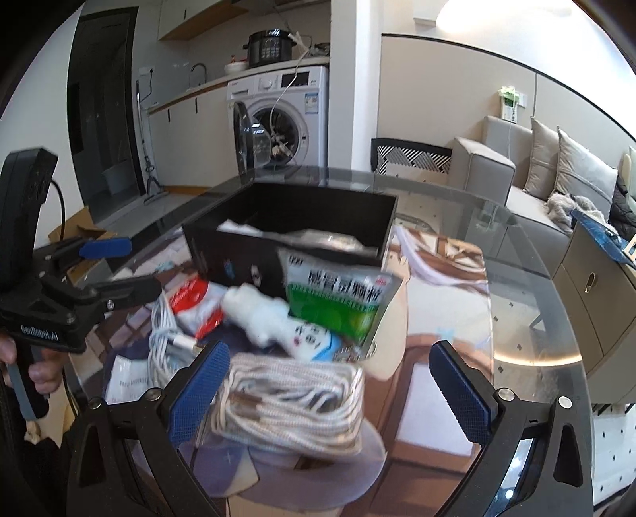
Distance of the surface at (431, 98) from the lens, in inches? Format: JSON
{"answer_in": 44.8}
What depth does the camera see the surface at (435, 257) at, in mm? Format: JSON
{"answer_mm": 276}
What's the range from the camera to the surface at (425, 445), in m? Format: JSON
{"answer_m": 0.118}
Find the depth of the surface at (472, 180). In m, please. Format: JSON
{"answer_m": 0.730}
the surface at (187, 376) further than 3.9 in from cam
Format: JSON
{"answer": false}
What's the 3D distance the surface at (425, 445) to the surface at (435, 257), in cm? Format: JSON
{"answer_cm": 21.5}
